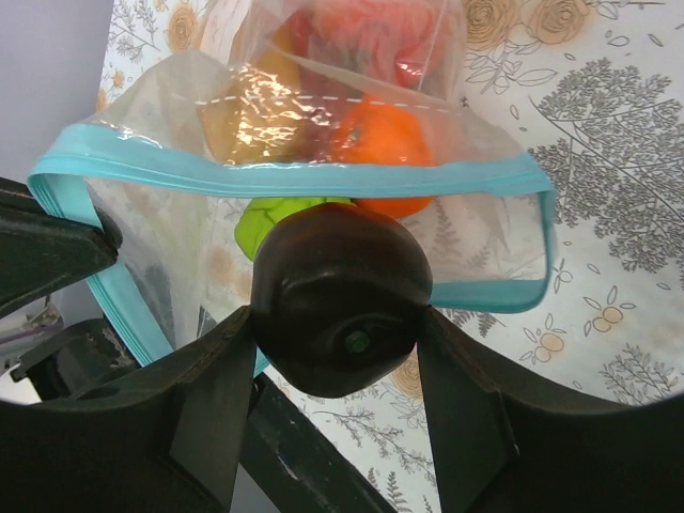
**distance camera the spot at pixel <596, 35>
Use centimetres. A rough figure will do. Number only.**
21

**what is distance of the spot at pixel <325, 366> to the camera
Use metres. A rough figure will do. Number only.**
0.13

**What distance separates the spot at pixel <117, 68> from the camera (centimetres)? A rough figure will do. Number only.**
45

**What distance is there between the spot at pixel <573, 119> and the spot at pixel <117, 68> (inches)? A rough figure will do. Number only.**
18

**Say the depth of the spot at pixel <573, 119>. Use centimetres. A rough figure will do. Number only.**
23

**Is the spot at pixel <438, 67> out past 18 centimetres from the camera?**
Yes

